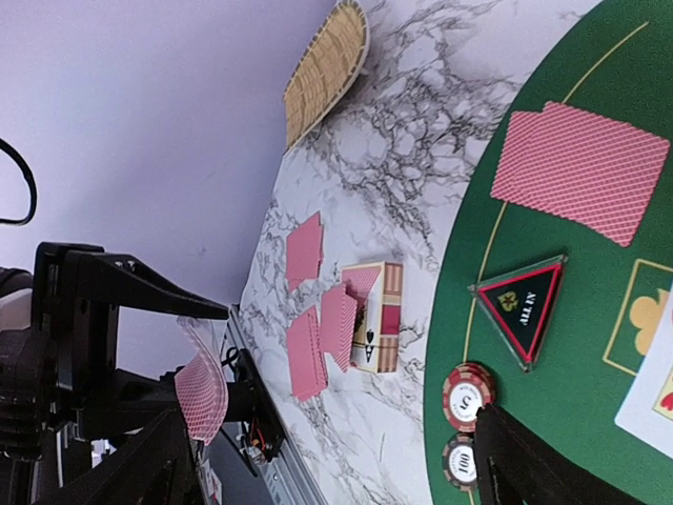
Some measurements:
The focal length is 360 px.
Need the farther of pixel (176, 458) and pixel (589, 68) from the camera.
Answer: pixel (589, 68)
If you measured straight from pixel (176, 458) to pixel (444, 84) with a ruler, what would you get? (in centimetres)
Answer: 31.5
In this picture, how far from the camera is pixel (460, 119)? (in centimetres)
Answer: 26.1
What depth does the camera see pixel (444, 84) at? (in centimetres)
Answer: 28.0
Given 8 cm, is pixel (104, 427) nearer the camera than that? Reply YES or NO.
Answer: NO
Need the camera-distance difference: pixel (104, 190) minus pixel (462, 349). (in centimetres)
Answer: 26.8
